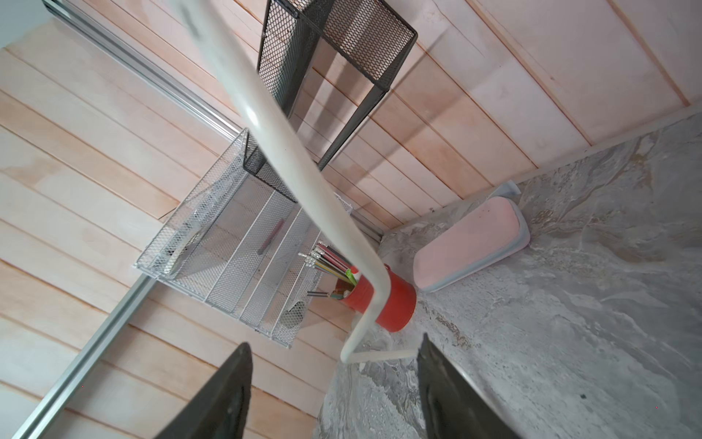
Tell me the sideways distance I'd have to cover to line up with the red pencil cup located at (399, 301). right 10.5 centimetres
Would the gripper have to move left or right to meet the pink case located at (472, 243)? right
Along the direction of approach, how far does the pink case located at (472, 243) lie ahead of the tips? 22.9 centimetres
The red pencil cup located at (399, 301) — how far ahead of the fingertips along the approach axis? 25.3 centimetres
